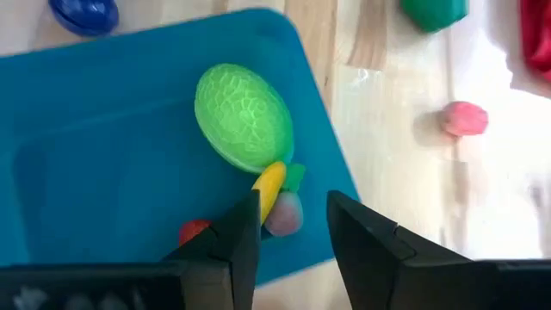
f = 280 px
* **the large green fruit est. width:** 0.047 m
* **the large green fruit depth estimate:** 0.147 m
